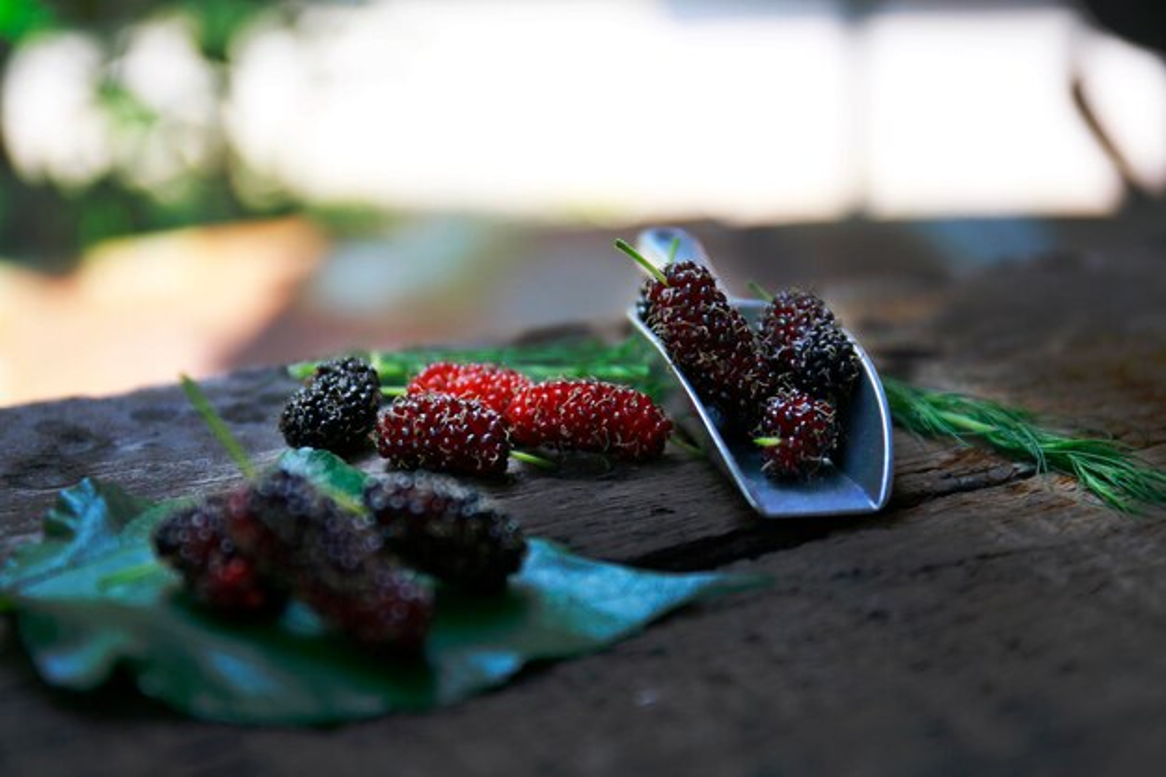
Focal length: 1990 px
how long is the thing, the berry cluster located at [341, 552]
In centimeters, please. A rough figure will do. 5 cm
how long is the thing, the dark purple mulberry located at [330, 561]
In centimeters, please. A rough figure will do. 3 cm
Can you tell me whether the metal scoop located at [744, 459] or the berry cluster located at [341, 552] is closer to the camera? The berry cluster
